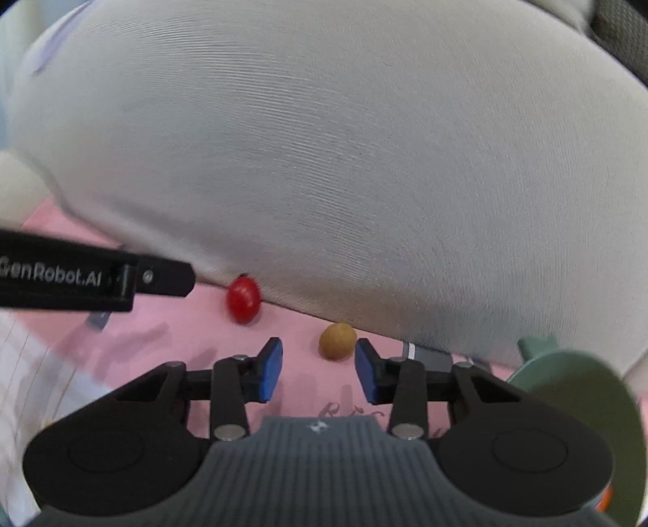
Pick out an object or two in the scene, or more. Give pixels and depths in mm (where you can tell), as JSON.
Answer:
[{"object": "green bowl", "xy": [587, 389]}, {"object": "grey cushion", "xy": [344, 162], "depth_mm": 196}, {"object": "tan fruit", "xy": [337, 341], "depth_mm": 192}]

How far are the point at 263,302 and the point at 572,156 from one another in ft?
0.85

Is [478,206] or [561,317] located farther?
[561,317]

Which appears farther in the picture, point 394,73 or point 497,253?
point 497,253

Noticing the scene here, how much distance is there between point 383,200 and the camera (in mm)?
204

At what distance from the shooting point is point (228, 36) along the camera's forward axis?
16.3 cm

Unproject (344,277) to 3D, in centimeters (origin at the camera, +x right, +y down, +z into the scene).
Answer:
(1.3, 0.0, 24.3)

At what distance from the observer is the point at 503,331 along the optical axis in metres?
0.24

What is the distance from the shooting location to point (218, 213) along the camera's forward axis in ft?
0.76

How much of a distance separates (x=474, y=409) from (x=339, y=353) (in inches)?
5.29

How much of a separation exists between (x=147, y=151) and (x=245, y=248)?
0.424 feet

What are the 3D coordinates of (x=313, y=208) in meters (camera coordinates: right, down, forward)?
(-0.010, -0.050, 0.216)

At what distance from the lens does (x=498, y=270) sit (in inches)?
8.31

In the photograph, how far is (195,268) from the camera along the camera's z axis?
8.83 inches

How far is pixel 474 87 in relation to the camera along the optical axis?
15.4 centimetres

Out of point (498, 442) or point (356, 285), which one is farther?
point (356, 285)

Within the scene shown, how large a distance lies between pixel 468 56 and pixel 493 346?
0.729 ft

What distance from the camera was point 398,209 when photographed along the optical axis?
8.05 inches
